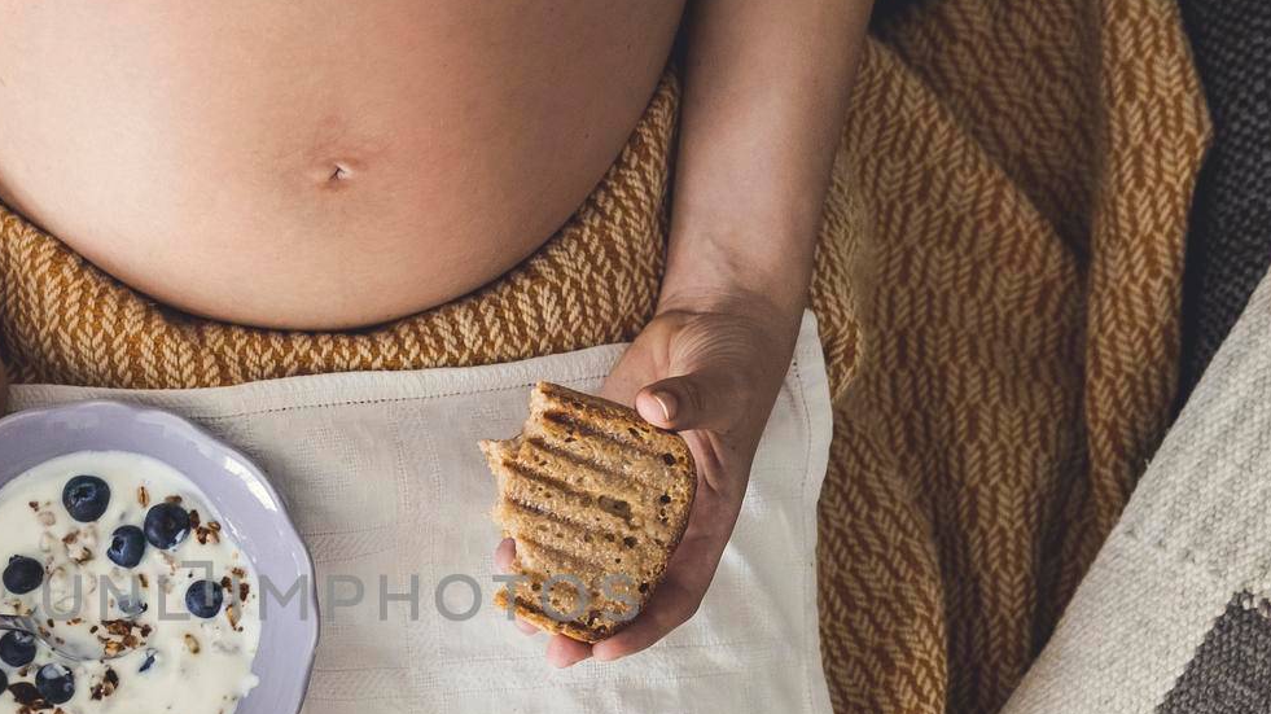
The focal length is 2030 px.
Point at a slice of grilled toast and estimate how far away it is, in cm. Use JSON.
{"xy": [587, 511], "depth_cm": 71.8}
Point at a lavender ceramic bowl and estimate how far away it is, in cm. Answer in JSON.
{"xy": [272, 649], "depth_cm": 74.9}
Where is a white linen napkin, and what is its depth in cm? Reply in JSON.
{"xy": [380, 713], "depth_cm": 77.8}
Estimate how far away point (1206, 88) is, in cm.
93.8
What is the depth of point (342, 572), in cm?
78.1
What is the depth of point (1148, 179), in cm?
91.9
